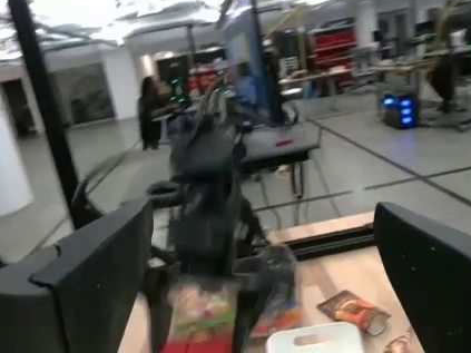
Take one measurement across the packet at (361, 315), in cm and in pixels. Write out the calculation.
Real size ≈ 11.3 cm
Endpoints: (329, 299), (384, 327)
Size in the image = √((384 − 329)² + (327 − 299)²) = 62 px
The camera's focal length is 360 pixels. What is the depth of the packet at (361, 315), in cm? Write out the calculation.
Distance = focal length × real size ÷ size in the image = 360 × 11.3 ÷ 62 = 65.6 cm
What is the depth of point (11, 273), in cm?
6.3
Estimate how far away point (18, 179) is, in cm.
411.4
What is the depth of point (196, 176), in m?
0.349
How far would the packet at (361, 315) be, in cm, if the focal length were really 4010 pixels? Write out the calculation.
Distance = focal length × real size ÷ size in the image = 4010 × 11.3 ÷ 62 = 730.9 cm
